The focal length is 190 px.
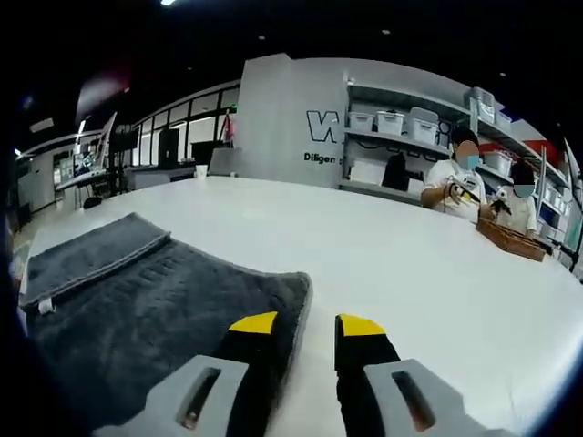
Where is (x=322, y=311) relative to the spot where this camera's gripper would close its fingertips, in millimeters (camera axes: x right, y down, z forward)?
(11, 30, 49)

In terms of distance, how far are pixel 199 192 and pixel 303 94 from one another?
114.66 inches

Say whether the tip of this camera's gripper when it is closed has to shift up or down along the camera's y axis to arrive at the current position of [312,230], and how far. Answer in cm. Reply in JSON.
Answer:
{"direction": "up", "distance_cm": 4.5}

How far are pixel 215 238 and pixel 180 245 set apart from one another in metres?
0.067

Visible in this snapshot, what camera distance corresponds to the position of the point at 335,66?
2329mm

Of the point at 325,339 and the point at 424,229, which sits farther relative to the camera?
the point at 424,229

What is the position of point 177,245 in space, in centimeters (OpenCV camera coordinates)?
(-18.4, 2.9, 24.5)

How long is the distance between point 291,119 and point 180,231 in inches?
121.29

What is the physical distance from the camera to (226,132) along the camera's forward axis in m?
2.768

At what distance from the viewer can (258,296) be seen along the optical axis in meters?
0.175

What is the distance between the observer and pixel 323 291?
207 millimetres

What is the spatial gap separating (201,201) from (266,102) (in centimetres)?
297.6

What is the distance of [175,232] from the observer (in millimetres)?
308

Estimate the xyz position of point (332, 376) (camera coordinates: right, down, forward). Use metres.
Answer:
(0.024, 0.111, 0.107)

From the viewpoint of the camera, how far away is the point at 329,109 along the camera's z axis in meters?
2.667

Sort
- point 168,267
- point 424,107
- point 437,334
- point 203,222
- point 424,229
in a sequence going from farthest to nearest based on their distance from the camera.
1. point 424,107
2. point 424,229
3. point 203,222
4. point 168,267
5. point 437,334

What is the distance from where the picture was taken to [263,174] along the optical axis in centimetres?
308.1

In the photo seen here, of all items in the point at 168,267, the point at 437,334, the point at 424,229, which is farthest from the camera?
the point at 424,229

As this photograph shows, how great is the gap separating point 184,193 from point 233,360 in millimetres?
735

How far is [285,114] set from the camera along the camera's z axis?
2.744 metres

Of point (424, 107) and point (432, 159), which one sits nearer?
point (424, 107)

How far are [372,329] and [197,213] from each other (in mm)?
450

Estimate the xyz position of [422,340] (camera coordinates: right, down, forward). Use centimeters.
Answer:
(11.8, 11.0, 13.2)

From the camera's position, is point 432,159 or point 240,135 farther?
point 240,135

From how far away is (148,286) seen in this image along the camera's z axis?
0.503 ft

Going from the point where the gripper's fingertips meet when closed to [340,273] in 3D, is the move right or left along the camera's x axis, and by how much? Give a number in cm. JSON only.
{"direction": "right", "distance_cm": 4.2}

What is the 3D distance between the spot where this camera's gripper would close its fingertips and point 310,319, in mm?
51
